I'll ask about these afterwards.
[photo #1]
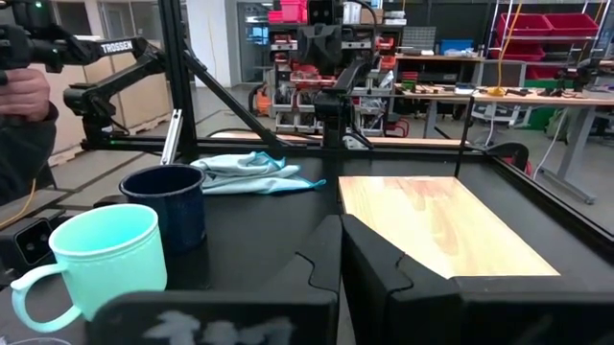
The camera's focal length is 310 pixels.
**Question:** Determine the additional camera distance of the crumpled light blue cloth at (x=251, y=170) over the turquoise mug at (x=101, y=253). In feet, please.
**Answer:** ~1.0 feet

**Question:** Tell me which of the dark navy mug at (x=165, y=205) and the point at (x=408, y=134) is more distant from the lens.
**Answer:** The point at (x=408, y=134)

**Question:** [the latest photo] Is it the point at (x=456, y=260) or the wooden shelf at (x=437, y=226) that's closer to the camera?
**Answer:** The point at (x=456, y=260)

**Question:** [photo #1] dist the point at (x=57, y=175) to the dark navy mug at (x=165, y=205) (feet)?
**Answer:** ~10.6 feet

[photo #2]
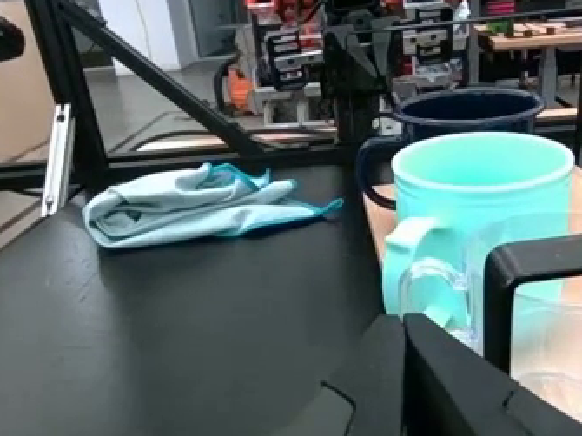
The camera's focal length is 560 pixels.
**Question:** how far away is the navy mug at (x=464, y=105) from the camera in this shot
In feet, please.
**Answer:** ~1.4 feet

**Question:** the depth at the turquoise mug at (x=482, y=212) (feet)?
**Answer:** ~0.8 feet

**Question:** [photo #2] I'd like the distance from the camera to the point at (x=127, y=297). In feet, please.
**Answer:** ~1.6 feet

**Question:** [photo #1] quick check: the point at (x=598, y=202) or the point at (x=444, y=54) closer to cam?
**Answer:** The point at (x=598, y=202)

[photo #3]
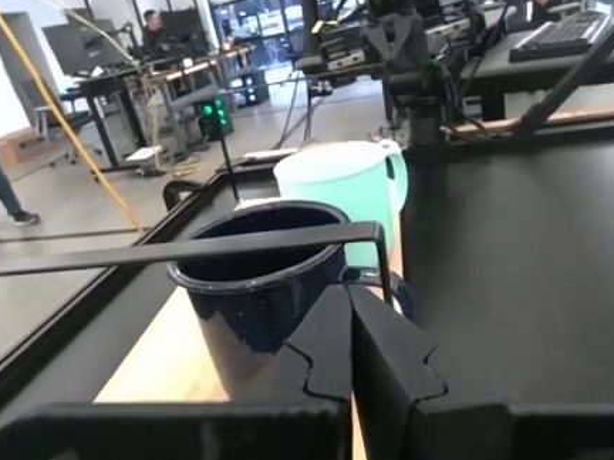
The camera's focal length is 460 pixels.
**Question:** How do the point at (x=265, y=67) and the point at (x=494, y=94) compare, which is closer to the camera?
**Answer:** The point at (x=494, y=94)

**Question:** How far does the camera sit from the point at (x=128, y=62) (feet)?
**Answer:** ~12.6 feet

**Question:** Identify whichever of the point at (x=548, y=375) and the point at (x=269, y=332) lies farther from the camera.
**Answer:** The point at (x=548, y=375)

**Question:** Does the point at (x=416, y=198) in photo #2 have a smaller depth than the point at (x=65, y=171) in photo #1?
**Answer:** Yep

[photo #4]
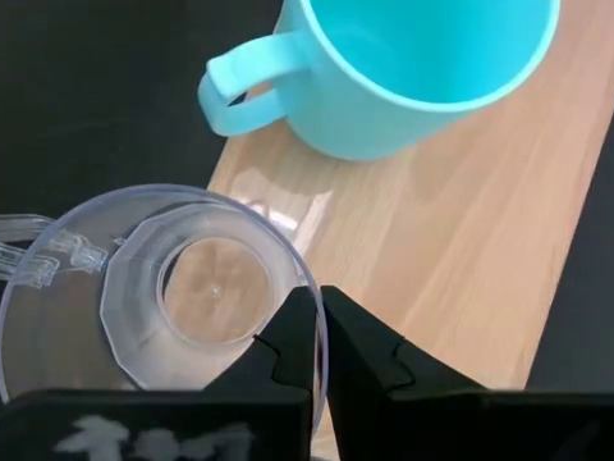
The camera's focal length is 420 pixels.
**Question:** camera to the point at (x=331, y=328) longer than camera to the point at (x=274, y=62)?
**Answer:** Nope

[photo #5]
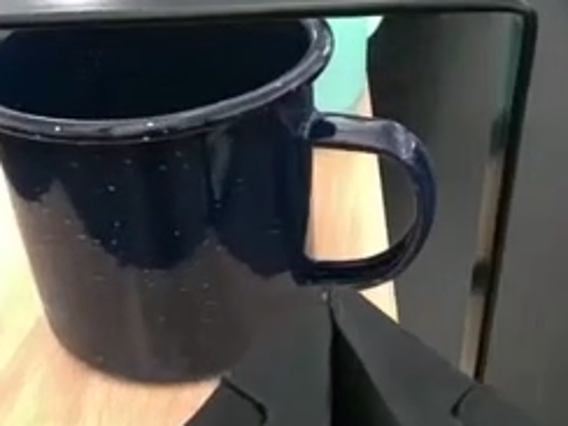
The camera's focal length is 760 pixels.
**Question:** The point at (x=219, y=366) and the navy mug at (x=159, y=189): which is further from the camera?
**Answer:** The point at (x=219, y=366)

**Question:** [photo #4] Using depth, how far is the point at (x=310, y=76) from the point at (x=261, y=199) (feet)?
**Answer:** ~0.3 feet

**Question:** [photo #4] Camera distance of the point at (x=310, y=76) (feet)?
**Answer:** ~0.5 feet

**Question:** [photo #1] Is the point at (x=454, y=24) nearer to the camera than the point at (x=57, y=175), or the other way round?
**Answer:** The point at (x=57, y=175)

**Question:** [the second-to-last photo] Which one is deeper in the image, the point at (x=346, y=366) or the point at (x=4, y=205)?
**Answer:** The point at (x=4, y=205)

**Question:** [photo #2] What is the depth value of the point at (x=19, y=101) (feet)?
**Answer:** ~12.1 feet

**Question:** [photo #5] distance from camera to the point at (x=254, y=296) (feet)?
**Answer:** ~0.8 feet

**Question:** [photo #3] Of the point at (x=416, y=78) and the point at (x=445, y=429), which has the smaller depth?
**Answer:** The point at (x=445, y=429)

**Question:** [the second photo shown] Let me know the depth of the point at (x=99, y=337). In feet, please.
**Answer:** ~1.4 feet

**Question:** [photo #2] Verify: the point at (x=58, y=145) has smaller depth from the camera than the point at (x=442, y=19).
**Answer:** Nope

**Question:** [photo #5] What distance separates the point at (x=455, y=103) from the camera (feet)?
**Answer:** ~1.5 feet

